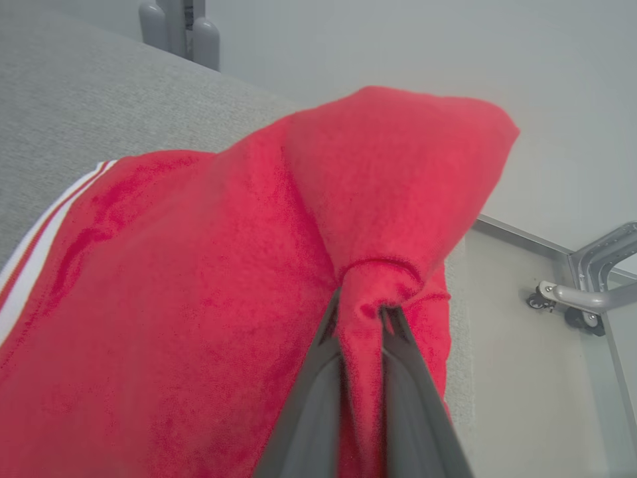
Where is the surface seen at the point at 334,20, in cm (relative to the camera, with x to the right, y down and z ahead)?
(2.4, -32.6, 48.0)

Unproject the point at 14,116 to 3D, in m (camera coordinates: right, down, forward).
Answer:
(-0.190, -0.077, 0.219)

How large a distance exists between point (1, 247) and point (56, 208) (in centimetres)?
3.1

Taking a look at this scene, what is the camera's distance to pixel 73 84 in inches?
9.76

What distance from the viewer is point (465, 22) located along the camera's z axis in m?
0.433

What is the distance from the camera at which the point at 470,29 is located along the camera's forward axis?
438 millimetres

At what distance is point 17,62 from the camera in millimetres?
242

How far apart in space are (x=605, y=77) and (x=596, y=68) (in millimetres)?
23

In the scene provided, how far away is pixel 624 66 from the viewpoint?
41.4 centimetres

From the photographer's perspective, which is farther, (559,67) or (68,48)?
(559,67)

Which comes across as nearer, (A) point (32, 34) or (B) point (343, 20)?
(A) point (32, 34)

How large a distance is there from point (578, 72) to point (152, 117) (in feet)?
1.861

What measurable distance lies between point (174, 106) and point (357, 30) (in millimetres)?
345

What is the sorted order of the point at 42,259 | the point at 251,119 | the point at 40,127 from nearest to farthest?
the point at 42,259, the point at 40,127, the point at 251,119

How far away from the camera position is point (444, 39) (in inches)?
18.05

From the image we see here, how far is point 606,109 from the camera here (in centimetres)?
46.7

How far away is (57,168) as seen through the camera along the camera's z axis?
210 millimetres
